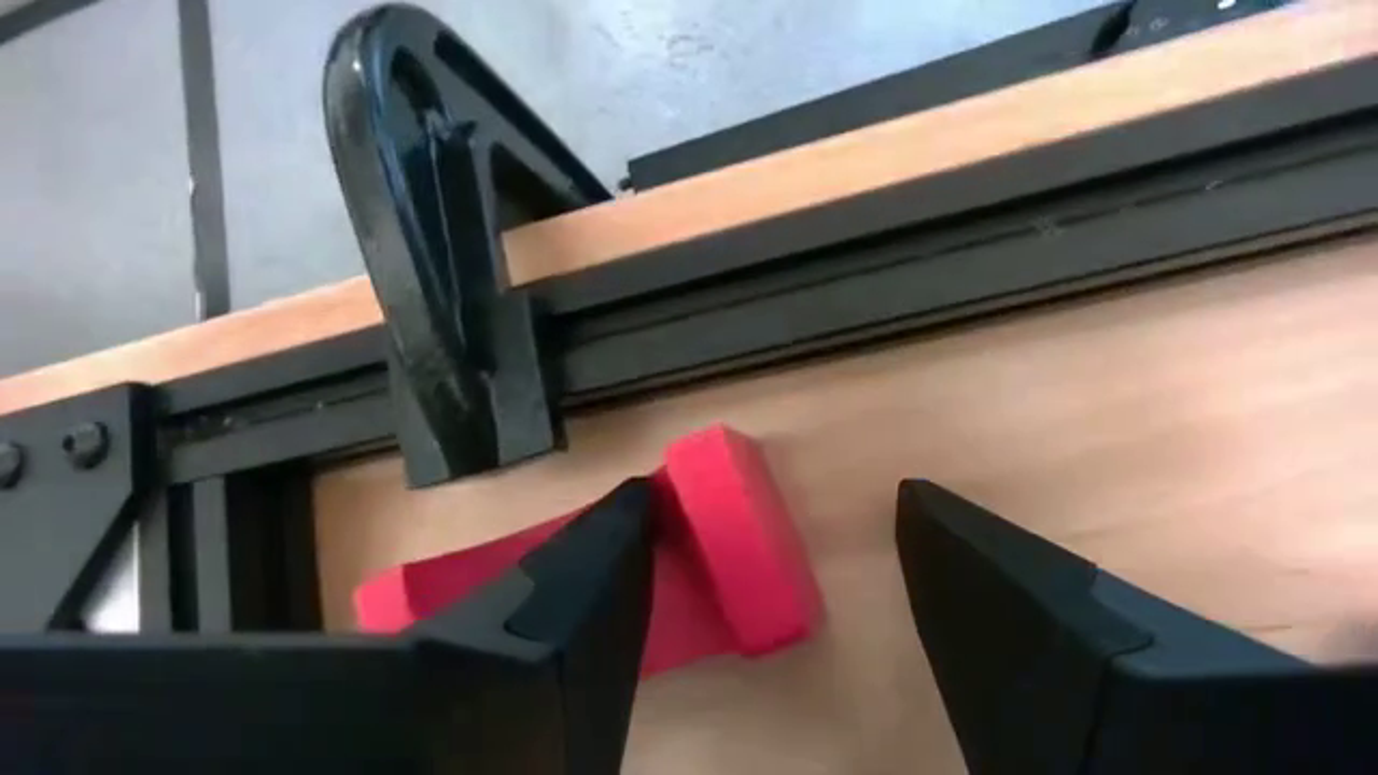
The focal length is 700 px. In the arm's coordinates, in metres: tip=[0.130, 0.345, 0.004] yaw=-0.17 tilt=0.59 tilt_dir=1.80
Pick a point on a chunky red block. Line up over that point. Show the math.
Chunky red block: at (733, 541)
Spot straight below the gripper: (760, 516)
Offset right in the image ≈ 0.001 m
Offset up in the image ≈ -0.003 m
Image right, in the arm's axes = (cos(yaw), sin(yaw)) = (cos(-0.17), sin(-0.17)) = (0.986, -0.169)
Image up, in the arm's axes = (-sin(yaw), cos(yaw)) = (0.169, 0.986)
Move = offset right · image right + offset up · image up = 0.001 · (0.986, -0.169) + (-0.003) · (0.169, 0.986) = (0.000, -0.003) m
New position = tip + move = (0.130, 0.345) + (0.000, -0.003) = (0.130, 0.342) m
Length of the move = √(0.000² + (-0.003)²) = 0.003 m
Lined up before the move (within 0.02 m)? 0.003 < 0.02, so yes
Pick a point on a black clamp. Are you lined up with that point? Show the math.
Black clamp: at (433, 283)
Spot straight below the gripper: (760, 516)
Offset right in the image ≈ -0.040 m
Offset up in the image ≈ 0.032 m
Image right, in the arm's axes = (cos(yaw), sin(yaw)) = (cos(-0.17), sin(-0.17)) = (0.986, -0.169)
Image up, in the arm's axes = (-sin(yaw), cos(yaw)) = (0.169, 0.986)
Move = offset right · image right + offset up · image up = -0.040 · (0.986, -0.169) + 0.032 · (0.169, 0.986) = (-0.034, 0.038) m
New position = tip + move = (0.130, 0.345) + (-0.034, 0.038) = (0.096, 0.383) m
Length of the move = √((-0.034)² + 0.038²) = 0.051 m
Lined up (within 0.02 m)? 0.051 ≥ 0.02, so no
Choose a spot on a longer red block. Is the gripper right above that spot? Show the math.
Longer red block: at (442, 578)
Spot straight below the gripper: (760, 516)
Offset right in the image ≈ -0.046 m
Offset up in the image ≈ -0.009 m
Image right, in the arm's axes = (cos(yaw), sin(yaw)) = (cos(-0.17), sin(-0.17)) = (0.986, -0.169)
Image up, in the arm's axes = (-sin(yaw), cos(yaw)) = (0.169, 0.986)
Move = offset right · image right + offset up · image up = -0.046 · (0.986, -0.169) + (-0.009) · (0.169, 0.986) = (-0.047, -0.001) m
New position = tip + move = (0.130, 0.345) + (-0.047, -0.001) = (0.083, 0.344) m
Length of the move = √((-0.047)² + (-0.001)²) = 0.047 m
Lined up (within 0.02 m)? 0.047 ≥ 0.02, so no
